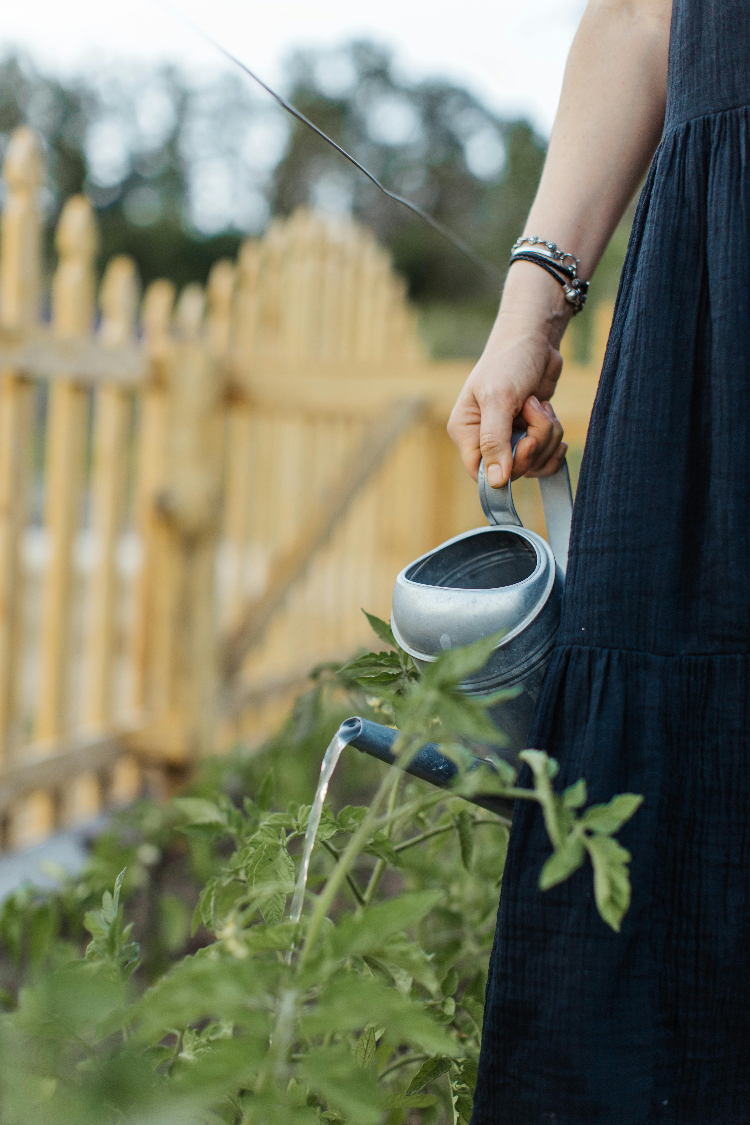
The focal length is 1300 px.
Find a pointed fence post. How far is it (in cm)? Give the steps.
Position in the image: (63, 457)
Endpoints: (50, 736), (76, 196)
Apparent size = sqrt((76 - 50)**2 + (736 - 196)**2) = 541 px
Real size ~ 93.5 cm
Depth = focal length * real size / apparent size = 1300 * 93.5 / 541 = 224.7 cm
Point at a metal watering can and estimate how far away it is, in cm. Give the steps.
Position in the image: (486, 605)
Endpoints: (422, 774), (523, 433)
Apparent size = sqrt((523 - 422)**2 + (774 - 433)**2) = 356 px
Real size ~ 25.3 cm
Depth = focal length * real size / apparent size = 1300 * 25.3 / 356 = 92.4 cm
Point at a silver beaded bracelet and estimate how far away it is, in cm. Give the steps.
Position in the image: (553, 267)
Endpoints: (521, 237), (586, 295)
Apparent size = sqrt((586 - 521)**2 + (295 - 237)**2) = 87 px
Real size ~ 7.0 cm
Depth = focal length * real size / apparent size = 1300 * 7.0 / 87 = 104.6 cm
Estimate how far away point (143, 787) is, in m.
2.535
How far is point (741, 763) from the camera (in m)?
0.864
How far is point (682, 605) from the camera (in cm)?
89.9
